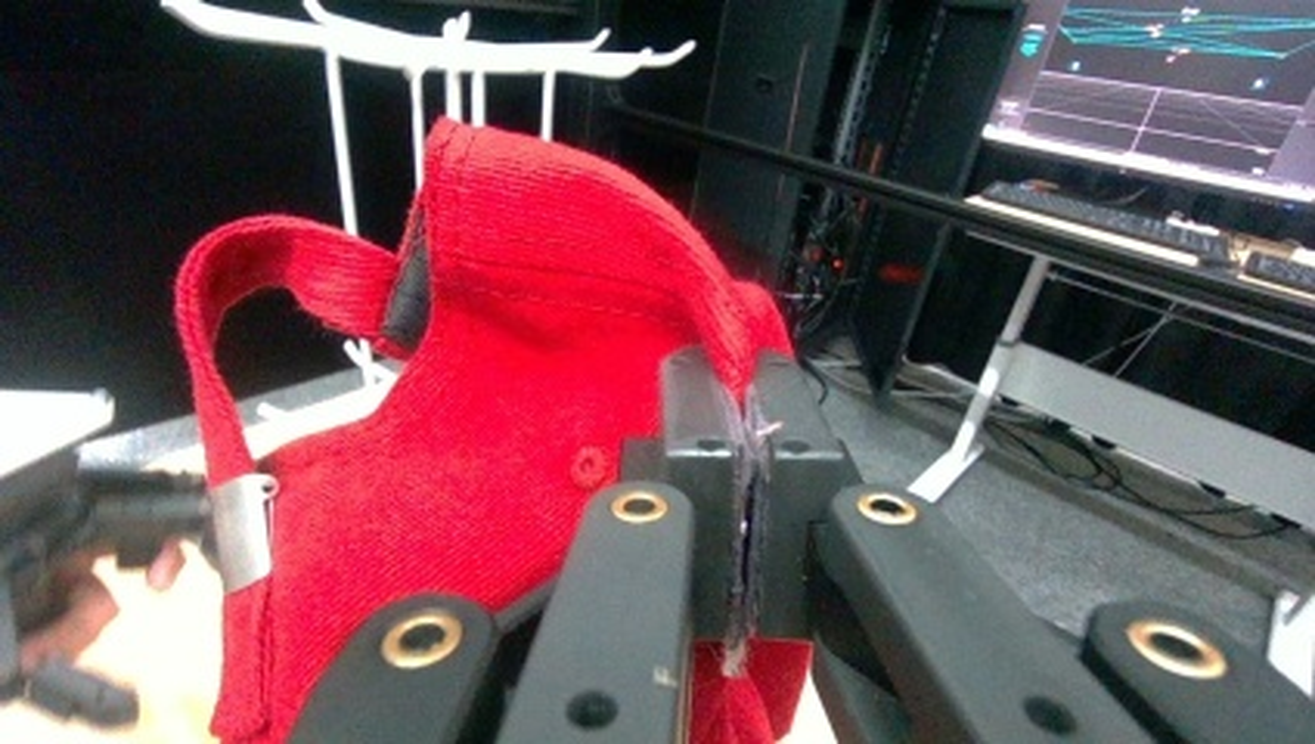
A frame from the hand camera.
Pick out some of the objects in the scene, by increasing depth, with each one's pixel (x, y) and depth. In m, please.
1. black keyboard: [1257, 265], 1.148 m
2. computer monitor: [1217, 94], 1.268 m
3. black keyboard: [1090, 215], 1.322 m
4. desk with metal legs: [1266, 472], 1.410 m
5. black server cabinet: [773, 57], 1.549 m
6. black server cabinet: [938, 75], 1.803 m

